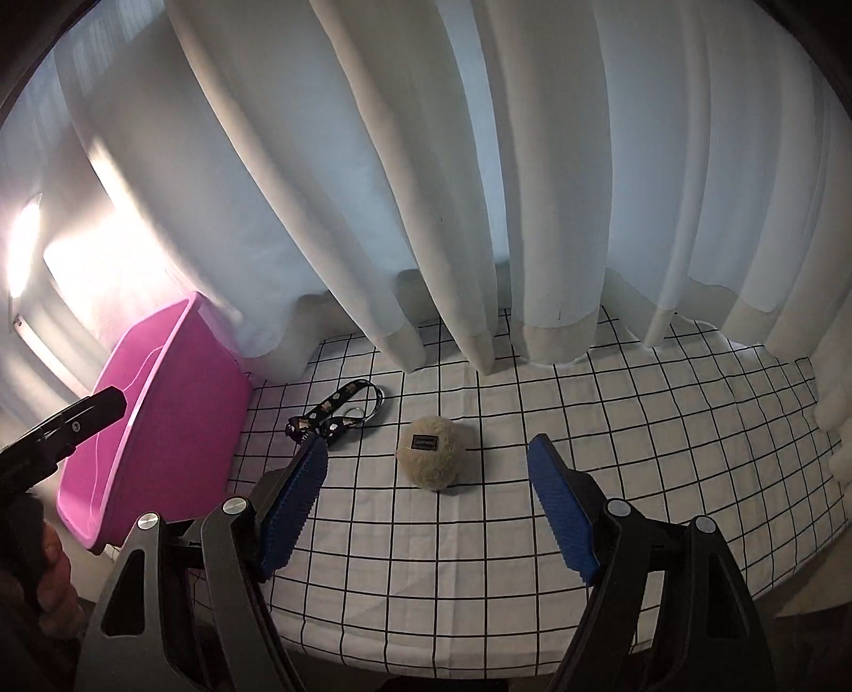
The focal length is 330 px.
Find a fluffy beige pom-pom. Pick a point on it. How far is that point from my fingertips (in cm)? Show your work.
Where the fingertips would meet: pixel (431, 452), depth ~ 12.9 cm
Fluffy beige pom-pom: pixel (427, 452), depth ~ 30.4 cm
Forward = object depth - fingertip depth = 30.4 - 12.9 = 17.5 cm
Right of the fingertips ~ -0.2 cm
Down from the fingertips ~ 4.9 cm
Straight-line distance = sqrt(forward**2 + right**2 + down**2) = sqrt(17.5**2 + (-0.2)**2 + 4.9**2) = 18.2 cm
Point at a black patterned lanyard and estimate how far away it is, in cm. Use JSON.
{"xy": [314, 423], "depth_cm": 36.4}
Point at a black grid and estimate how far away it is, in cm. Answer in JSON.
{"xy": [400, 577], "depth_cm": 26.9}
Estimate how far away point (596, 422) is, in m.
0.317
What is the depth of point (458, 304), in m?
0.313
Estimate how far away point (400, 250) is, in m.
0.387
